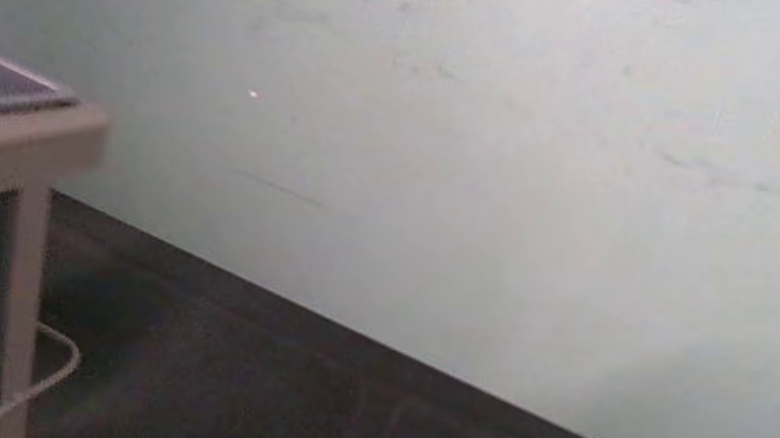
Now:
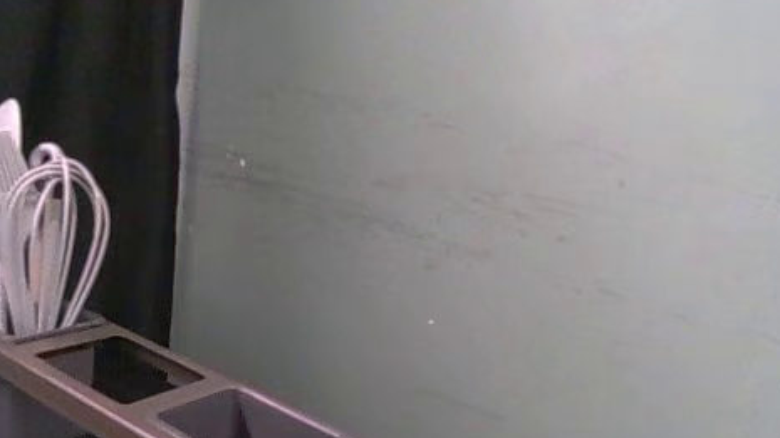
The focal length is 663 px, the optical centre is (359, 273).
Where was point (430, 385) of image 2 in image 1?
[247, 166]
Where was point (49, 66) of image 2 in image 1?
out of view
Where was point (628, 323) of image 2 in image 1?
[461, 109]
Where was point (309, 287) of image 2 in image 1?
[111, 42]
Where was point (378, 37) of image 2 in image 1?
out of view
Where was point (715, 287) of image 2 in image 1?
[552, 78]
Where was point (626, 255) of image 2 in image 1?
[470, 34]
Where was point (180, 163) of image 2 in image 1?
out of view
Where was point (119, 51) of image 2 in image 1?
out of view
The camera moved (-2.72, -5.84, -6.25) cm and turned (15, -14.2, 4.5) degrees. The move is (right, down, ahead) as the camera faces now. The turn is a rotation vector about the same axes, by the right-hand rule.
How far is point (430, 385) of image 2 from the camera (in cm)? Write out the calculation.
In image 1: (247, 166)
Lens distortion: small
Corrected for the turn = (247, 166) rotated by (-15, 14.2, -4.5) degrees = (412, 344)
Disparity in y = 344 − 385 = -41 px
Pixels from centre = 344 − 273 = 71 px
Depth = (focal length × move down − pixels from centre × move ahead) / disparity = (663 × (-5.84) − 71 × (-6.25)) / (-41) = (-3871.92 − (-443.75)) / (-41) = -3428.17 / (-41) = 83.6 cm
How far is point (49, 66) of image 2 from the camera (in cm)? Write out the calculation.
In image 1: out of view, so can't triangulate
Depth ≈ 84.1 cm
